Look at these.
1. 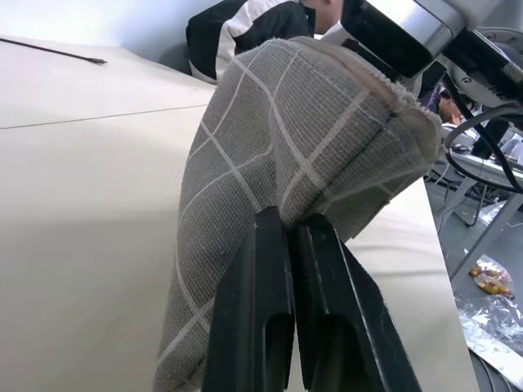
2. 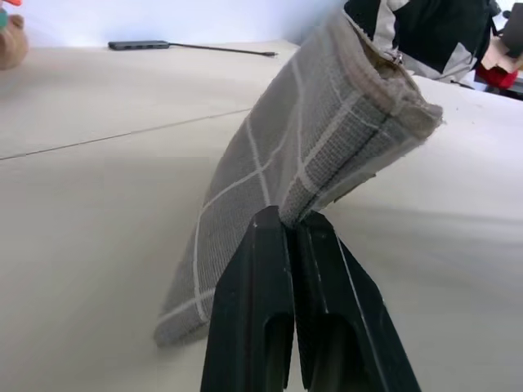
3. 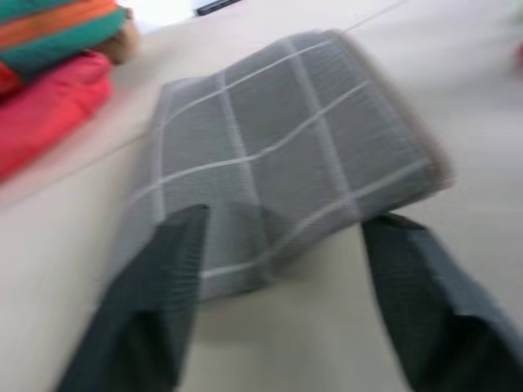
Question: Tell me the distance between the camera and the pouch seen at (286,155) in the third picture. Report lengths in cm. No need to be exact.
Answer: 13 centimetres

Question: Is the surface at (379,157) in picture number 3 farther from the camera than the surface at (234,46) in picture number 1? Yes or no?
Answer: No

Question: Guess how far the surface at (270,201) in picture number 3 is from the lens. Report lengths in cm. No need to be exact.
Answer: 12 centimetres

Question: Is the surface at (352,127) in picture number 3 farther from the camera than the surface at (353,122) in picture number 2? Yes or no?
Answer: Yes

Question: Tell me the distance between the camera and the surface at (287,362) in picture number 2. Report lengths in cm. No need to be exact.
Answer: 6 centimetres

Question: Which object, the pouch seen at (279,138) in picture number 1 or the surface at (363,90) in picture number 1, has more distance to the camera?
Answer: The pouch seen at (279,138) in picture number 1

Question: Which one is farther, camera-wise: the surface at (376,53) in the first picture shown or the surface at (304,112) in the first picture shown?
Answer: The surface at (376,53) in the first picture shown

